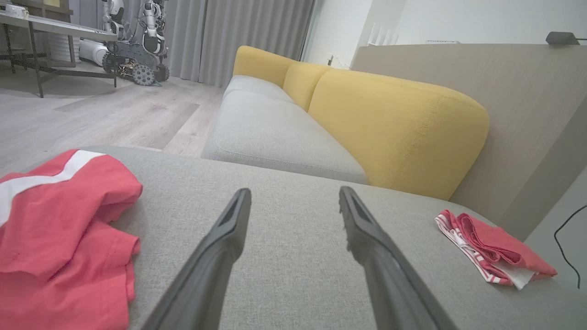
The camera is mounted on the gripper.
depth to the yellow upholstered backrest at (394, 128):
0.780 metres
measured depth of the surface at (294, 129):
0.897 metres
the surface at (300, 30) camera range:
3.299 metres
the surface at (255, 107) ↔ the yellow upholstered backrest at (394, 128) distance:
0.648 metres
the surface at (255, 107) range from camera:
1.096 metres
